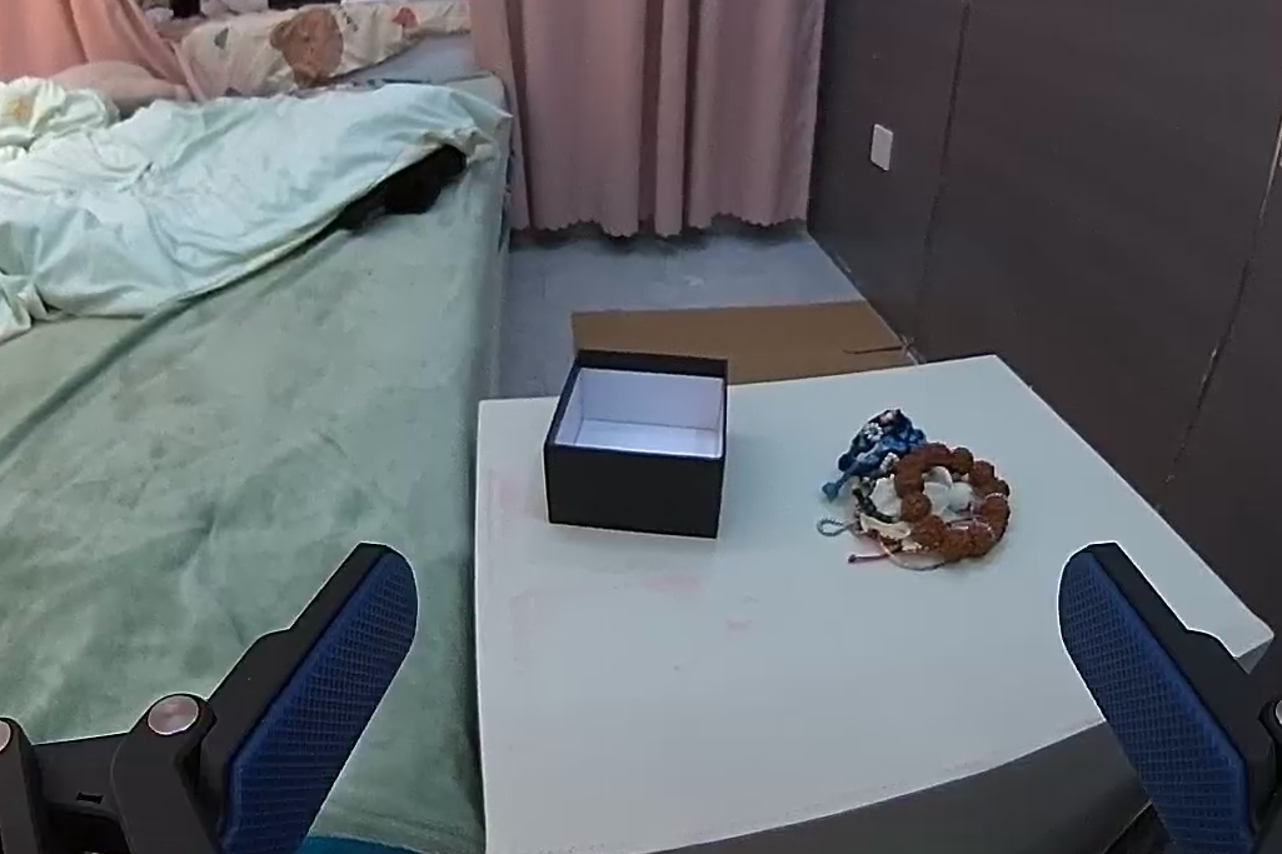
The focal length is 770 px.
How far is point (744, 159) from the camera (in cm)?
195.5
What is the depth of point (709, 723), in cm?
32.6
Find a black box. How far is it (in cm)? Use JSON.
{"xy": [639, 423], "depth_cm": 46.8}
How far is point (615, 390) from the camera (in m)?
0.504
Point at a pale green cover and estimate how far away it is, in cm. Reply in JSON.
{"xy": [258, 423], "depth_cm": 49.4}
